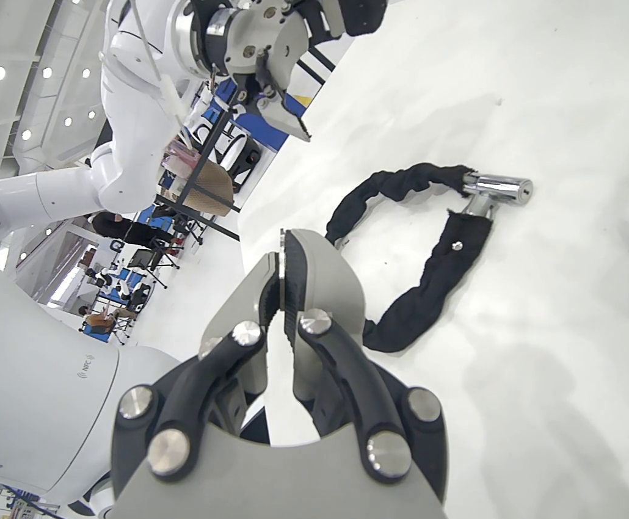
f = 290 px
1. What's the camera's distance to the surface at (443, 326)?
approx. 23.1 centimeters
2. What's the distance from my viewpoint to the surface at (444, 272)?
approx. 23.3 centimeters
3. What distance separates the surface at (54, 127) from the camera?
approx. 478.5 centimeters
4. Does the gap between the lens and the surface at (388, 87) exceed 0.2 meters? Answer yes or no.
yes
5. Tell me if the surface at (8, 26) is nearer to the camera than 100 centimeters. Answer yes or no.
no
